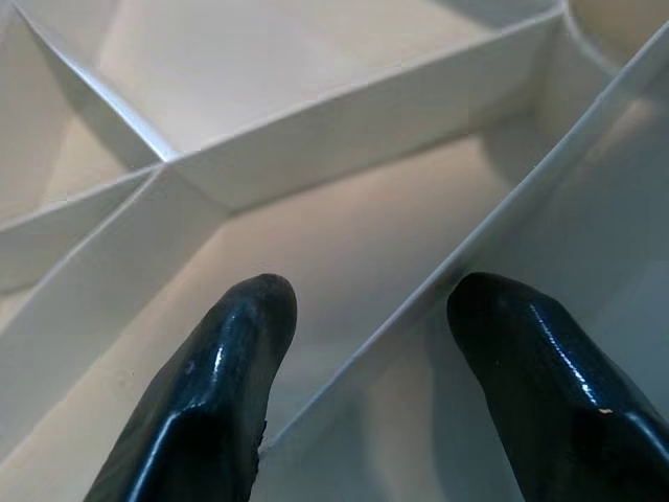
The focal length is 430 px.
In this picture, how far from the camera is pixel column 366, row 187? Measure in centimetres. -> 13.1 centimetres
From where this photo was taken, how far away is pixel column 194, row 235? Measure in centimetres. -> 13.8 centimetres
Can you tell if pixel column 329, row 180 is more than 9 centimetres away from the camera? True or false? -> true
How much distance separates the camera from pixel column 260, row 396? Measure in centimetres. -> 7.3 centimetres
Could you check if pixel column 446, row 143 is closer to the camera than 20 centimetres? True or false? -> true
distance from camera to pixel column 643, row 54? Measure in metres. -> 0.083 metres
